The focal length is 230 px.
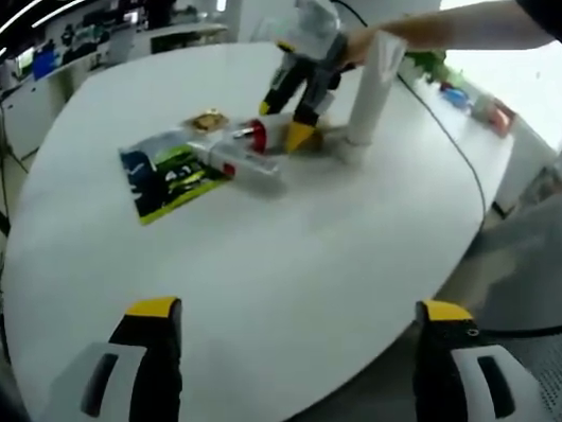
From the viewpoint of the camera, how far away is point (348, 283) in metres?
0.194

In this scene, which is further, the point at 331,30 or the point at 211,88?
the point at 211,88

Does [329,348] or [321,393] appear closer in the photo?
[321,393]

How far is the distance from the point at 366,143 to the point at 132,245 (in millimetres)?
314

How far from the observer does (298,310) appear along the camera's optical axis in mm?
175

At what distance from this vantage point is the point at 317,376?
0.139 m

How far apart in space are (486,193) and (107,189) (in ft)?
2.154

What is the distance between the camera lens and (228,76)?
1.638 feet

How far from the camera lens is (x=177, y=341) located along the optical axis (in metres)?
0.079

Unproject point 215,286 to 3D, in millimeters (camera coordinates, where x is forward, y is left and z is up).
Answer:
(180, 56, -65)

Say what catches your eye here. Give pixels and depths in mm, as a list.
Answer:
- tall white tube (369,93): 226 mm

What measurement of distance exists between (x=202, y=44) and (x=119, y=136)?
10.536 feet

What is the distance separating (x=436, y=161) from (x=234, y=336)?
17.39 inches

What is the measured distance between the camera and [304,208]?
247 mm

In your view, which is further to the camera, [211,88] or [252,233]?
[211,88]

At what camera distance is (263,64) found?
0.608m

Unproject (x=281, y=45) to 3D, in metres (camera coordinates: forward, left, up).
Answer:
(0.205, 0.003, 0.186)

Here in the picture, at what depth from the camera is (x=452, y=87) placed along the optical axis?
2.931 ft
